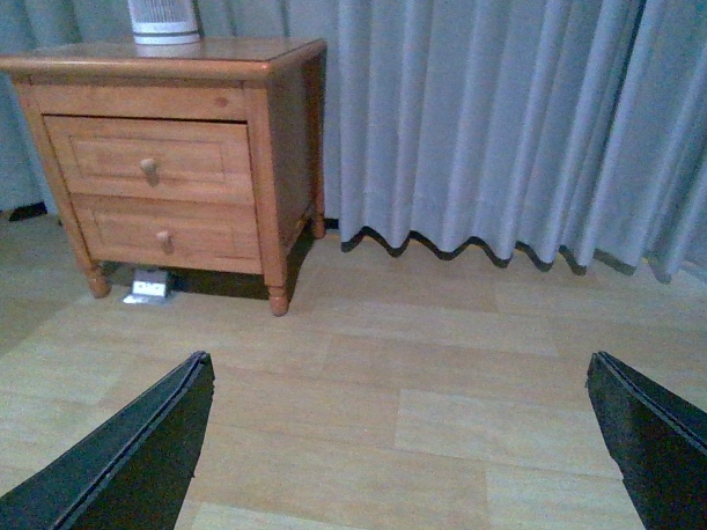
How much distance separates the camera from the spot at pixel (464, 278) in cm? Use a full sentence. The spot at pixel (464, 278) appears at a camera distance of 113.0 centimeters.
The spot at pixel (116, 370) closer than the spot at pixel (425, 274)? yes
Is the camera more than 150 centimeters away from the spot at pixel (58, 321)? no
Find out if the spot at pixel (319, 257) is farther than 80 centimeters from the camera yes
